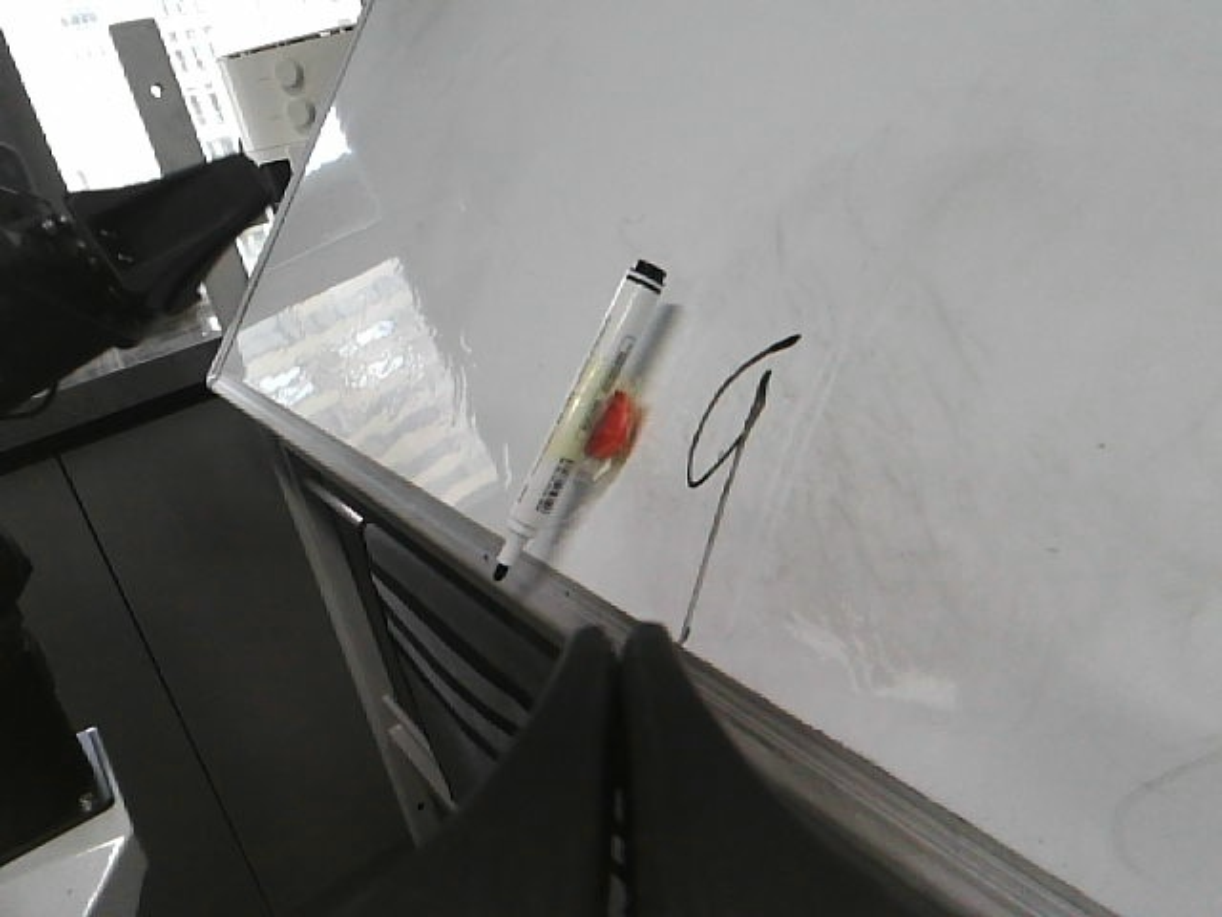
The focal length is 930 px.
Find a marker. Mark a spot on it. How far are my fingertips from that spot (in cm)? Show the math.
Where the fingertips would meet: at (623, 692), depth ≈ 11.7 cm
Marker: at (634, 304), depth ≈ 35.5 cm
Ahead = object depth - fingertip depth = 35.5 - 11.7 = 23.8 cm
Right of the fingertips ≈ 0.6 cm
Down from the fingertips ≈ -8.3 cm
Straight-line distance = √(ahead² + right² + down²) = √(23.8² + 0.6² + (-8.3)²) = 25.2 cm
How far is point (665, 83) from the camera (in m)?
0.430
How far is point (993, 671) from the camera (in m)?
0.230
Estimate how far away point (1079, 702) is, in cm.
21.3
